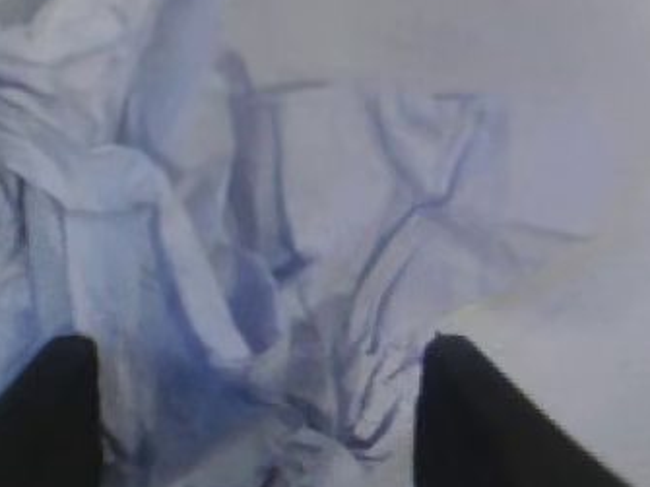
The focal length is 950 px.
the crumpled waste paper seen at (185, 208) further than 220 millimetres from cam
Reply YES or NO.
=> NO
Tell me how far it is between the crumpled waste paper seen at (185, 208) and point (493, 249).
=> 50 millimetres
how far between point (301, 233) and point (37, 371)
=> 43 millimetres
